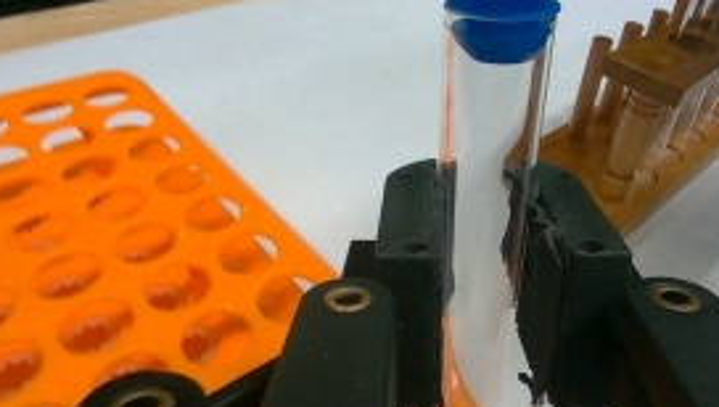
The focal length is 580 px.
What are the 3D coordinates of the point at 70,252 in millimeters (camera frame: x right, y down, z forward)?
(-85, 14, 181)

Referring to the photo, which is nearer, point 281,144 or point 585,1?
point 281,144

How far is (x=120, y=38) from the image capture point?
1.270ft

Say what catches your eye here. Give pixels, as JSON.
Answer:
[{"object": "clear tube", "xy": [485, 231]}]

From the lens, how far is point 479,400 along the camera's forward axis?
92 millimetres

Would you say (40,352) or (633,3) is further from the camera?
(633,3)

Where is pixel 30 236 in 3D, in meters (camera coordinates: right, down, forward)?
(-0.100, 0.010, 0.187)

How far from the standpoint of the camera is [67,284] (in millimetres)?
174

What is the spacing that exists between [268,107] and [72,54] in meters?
0.13

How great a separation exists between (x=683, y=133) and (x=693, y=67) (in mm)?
92

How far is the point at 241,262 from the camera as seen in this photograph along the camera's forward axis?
0.602ft

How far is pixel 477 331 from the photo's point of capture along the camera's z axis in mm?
85

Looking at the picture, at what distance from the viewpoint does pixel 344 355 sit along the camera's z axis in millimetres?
62

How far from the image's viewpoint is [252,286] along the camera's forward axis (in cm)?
17.2

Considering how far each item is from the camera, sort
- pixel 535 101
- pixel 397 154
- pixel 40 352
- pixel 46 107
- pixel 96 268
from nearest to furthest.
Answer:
1. pixel 535 101
2. pixel 40 352
3. pixel 96 268
4. pixel 46 107
5. pixel 397 154

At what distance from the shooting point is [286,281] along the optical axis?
0.579 ft

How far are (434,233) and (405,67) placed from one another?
0.32 m

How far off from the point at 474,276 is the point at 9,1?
2.12 m
